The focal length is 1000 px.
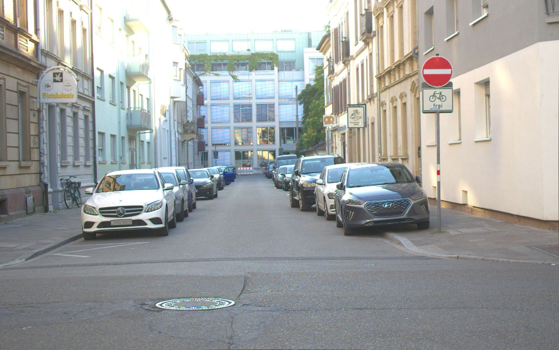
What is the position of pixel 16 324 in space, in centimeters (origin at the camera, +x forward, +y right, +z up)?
(905, -237, -138)

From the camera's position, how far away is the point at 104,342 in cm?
808

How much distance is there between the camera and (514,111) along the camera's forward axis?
67.3 feet

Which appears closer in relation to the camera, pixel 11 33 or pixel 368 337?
pixel 368 337

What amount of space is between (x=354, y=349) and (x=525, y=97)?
1296cm

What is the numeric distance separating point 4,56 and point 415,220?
1199cm

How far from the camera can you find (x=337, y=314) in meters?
9.22

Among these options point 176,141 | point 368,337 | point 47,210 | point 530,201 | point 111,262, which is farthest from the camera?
point 176,141

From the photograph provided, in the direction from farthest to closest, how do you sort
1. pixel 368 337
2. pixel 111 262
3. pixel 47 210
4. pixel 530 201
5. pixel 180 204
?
pixel 47 210 > pixel 180 204 > pixel 530 201 > pixel 111 262 > pixel 368 337

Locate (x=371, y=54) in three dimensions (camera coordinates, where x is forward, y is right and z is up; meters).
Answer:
(48.21, 4.56, 5.58)

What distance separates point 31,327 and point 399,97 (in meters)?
30.8

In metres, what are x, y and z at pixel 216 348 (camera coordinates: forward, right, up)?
(7.80, -0.48, -1.37)

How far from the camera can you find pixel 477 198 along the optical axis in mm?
24120

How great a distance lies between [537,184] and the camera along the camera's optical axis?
18895mm

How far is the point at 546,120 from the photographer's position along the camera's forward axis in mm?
18247

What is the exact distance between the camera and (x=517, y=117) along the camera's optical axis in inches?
794

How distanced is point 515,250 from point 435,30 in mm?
14926

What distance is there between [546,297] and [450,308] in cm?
133

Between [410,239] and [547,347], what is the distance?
10.9m

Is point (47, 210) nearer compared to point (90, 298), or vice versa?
point (90, 298)

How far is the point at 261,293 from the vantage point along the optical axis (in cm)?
1093

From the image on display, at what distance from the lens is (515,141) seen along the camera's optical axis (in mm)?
20540
